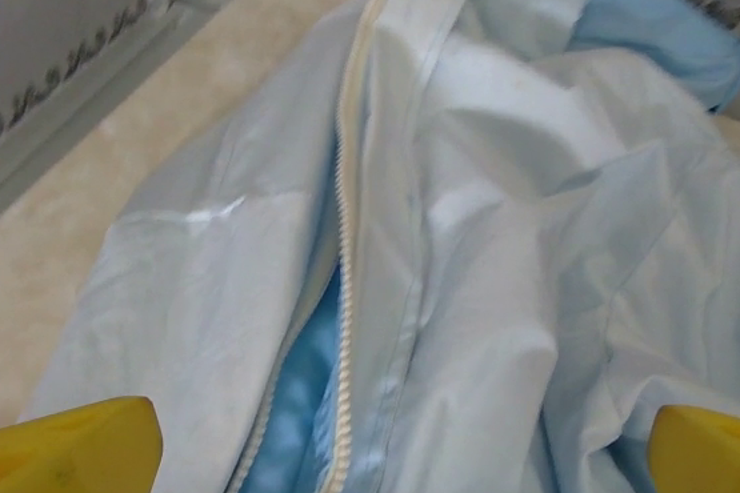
The fabric located at (516, 313) - right of the hand or not?
yes
From the fingertips, how far forward (along the gripper axis) is the fabric located at (516, 313) (inches)?
around 4 inches
